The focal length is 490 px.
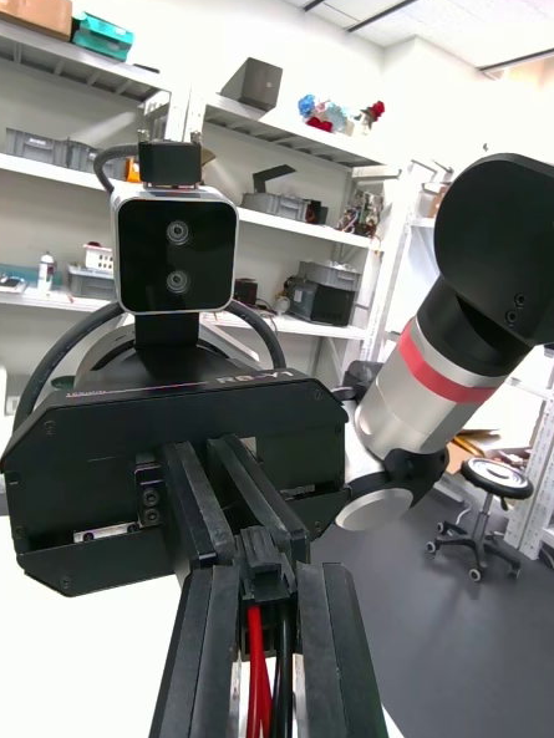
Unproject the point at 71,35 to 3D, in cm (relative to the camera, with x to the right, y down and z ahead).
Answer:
(-89.8, -146.2, 209.0)

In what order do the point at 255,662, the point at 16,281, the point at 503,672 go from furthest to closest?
the point at 16,281
the point at 503,672
the point at 255,662

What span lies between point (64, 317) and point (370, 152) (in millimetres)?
2109

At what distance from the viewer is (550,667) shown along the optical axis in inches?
79.89

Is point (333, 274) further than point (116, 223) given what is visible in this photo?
Yes

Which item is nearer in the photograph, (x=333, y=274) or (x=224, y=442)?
(x=224, y=442)

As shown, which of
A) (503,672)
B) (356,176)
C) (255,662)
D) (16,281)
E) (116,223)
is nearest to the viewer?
(255,662)

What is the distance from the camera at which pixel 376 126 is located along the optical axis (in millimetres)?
3226

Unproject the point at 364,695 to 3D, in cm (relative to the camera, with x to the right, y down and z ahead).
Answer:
(1.4, 5.1, 7.7)

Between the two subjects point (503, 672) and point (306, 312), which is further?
point (306, 312)

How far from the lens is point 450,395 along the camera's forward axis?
1.218 ft

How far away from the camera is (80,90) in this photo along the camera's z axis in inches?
97.17

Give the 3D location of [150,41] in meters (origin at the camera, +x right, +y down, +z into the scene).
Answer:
(-0.701, -1.813, 2.642)

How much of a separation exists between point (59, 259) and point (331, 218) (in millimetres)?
1806

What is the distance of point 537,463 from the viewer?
288.6cm

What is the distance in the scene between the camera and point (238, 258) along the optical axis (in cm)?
307.8

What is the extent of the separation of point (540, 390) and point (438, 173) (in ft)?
5.175

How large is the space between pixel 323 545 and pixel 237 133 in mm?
2431

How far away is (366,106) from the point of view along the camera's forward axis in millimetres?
3391

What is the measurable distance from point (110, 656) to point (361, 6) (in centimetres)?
359.0

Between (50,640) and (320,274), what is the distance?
2734mm

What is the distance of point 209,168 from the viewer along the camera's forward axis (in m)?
2.896

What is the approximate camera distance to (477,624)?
86.93 inches
